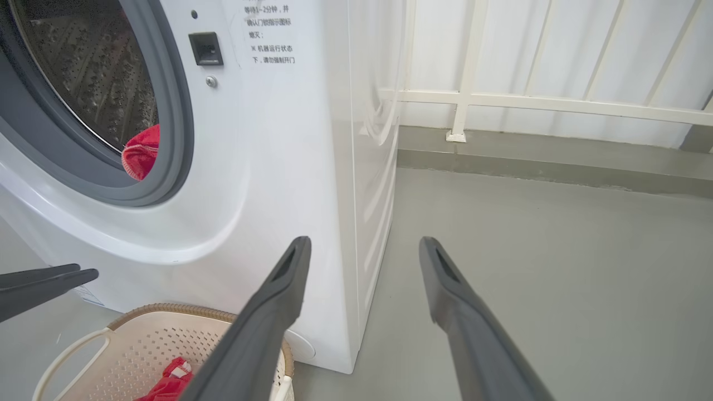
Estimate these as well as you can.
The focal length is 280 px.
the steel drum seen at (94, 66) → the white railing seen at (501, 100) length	42.7 in
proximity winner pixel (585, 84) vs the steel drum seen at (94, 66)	the steel drum seen at (94, 66)
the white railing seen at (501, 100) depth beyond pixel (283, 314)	33.4 in
